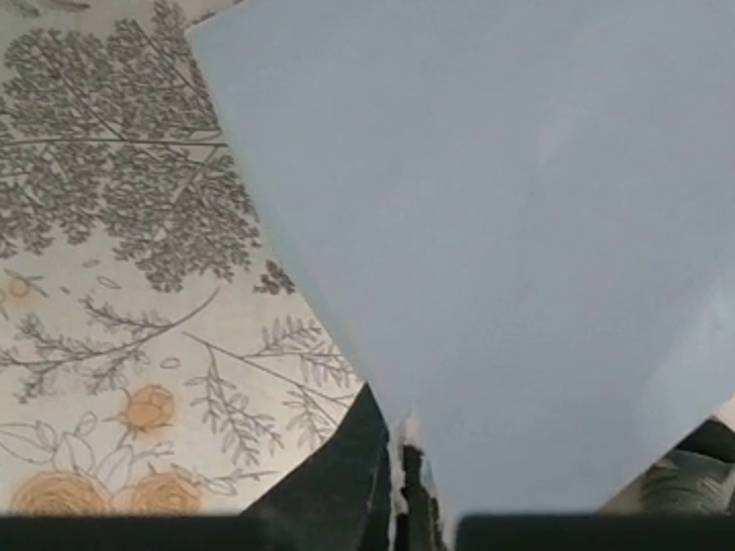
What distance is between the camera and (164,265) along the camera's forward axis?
34.6 cm

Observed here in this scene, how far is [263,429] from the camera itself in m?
0.358

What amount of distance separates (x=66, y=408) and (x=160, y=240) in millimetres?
76

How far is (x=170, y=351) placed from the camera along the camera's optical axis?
35.1 centimetres

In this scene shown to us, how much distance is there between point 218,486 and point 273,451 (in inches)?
1.03

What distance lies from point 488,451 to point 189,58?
26.5 cm

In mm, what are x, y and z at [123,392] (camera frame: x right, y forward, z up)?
(-95, 352, -46)

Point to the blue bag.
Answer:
(699, 113)

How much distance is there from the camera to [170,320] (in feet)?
1.145

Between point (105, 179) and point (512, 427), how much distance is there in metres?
0.266

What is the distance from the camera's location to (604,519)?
0.113ft

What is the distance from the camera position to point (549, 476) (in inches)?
3.98

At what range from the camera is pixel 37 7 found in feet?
1.080

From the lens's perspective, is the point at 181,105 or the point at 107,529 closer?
the point at 107,529

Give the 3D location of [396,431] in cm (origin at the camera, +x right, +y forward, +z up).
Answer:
(0.4, 11.1, -2.0)

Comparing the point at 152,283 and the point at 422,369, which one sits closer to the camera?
the point at 422,369

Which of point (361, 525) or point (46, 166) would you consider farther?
point (46, 166)

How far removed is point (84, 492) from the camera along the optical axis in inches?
14.04
